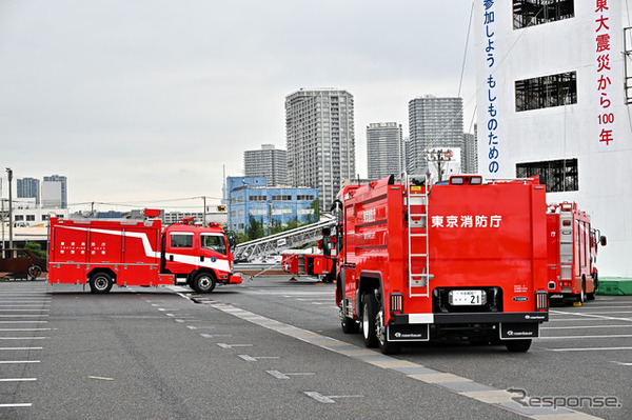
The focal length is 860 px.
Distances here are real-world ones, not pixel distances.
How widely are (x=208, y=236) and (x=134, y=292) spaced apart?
161 inches

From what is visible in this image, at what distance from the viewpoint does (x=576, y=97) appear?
42.7 meters

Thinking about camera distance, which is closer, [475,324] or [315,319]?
[475,324]

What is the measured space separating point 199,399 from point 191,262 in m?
27.1

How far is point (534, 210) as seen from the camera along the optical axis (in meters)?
13.9

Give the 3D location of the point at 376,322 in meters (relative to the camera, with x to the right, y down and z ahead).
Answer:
(1.03, 1.91, 14.63)

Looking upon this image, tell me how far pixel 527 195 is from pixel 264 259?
58.8 m

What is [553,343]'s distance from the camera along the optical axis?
15.8 metres

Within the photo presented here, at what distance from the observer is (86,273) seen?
1367 inches

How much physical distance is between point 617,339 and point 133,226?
23094 millimetres

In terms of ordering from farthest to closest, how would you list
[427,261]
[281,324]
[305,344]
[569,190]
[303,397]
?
[569,190] → [281,324] → [305,344] → [427,261] → [303,397]

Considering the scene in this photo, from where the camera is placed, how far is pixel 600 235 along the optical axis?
136 feet

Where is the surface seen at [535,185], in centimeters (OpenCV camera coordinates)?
(355, -39, 1393)

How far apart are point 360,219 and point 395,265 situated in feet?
7.80

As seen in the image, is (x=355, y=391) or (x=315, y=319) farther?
(x=315, y=319)

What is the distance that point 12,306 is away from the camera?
26812mm

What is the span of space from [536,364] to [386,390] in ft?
11.3

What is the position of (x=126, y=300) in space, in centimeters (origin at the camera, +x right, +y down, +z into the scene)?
(-679, 325, 3095)

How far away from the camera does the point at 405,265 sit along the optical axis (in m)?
13.5

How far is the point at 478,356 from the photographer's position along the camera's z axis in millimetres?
13797

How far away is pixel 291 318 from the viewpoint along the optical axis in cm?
2283

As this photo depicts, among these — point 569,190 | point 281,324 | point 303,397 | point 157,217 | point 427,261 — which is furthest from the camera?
point 569,190

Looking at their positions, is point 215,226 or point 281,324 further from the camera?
point 215,226
